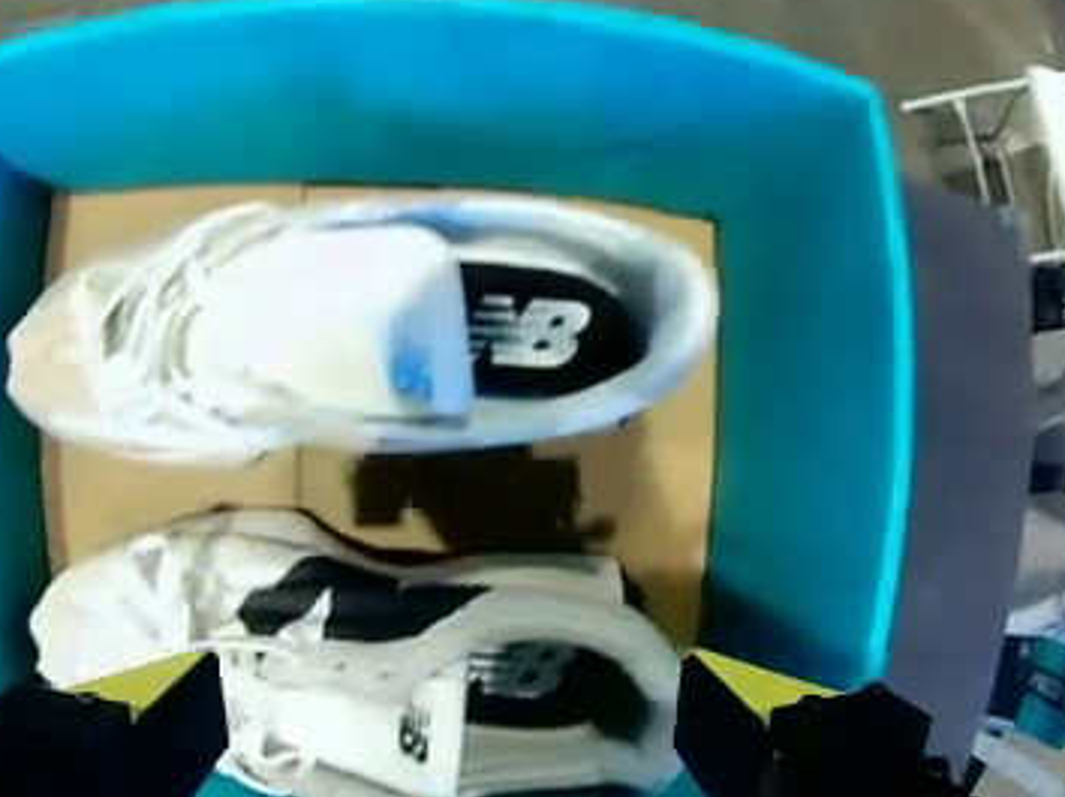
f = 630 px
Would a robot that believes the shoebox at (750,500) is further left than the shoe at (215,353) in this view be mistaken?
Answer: yes
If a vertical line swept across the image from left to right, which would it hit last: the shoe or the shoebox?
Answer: the shoebox
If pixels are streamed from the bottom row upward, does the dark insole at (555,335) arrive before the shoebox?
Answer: no
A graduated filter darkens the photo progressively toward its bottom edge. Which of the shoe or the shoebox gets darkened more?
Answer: the shoebox
